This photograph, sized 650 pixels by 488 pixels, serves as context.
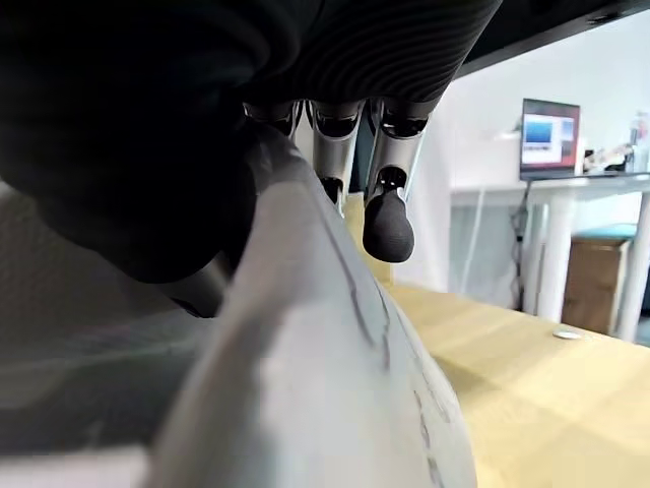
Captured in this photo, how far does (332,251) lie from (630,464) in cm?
14.2

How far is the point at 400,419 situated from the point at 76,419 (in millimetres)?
101

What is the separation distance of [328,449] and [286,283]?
30 millimetres

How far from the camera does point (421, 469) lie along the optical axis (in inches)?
2.61

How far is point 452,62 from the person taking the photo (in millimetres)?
83

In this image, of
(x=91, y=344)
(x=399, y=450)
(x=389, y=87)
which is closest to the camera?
(x=399, y=450)

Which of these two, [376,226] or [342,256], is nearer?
[342,256]

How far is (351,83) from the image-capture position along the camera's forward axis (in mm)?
86

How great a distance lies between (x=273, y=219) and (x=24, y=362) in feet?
0.368

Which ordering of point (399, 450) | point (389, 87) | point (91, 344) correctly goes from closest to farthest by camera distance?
point (399, 450) → point (389, 87) → point (91, 344)

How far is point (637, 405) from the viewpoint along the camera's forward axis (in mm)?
139

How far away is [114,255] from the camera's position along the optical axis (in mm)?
68

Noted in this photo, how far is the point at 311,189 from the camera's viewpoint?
0.079 metres

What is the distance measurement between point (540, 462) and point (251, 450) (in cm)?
12.5

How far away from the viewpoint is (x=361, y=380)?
0.062 metres

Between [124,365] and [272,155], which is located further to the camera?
[124,365]

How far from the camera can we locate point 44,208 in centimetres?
6.0

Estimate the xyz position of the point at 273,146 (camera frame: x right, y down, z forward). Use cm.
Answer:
(-0.9, -3.0, 8.6)

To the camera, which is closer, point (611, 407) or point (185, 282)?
point (185, 282)

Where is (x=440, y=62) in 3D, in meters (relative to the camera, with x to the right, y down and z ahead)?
(0.033, -0.049, 0.081)

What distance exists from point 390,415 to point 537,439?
107 millimetres

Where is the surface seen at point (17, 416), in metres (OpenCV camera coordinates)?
(-0.094, 0.051, 0.103)

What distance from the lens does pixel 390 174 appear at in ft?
0.465
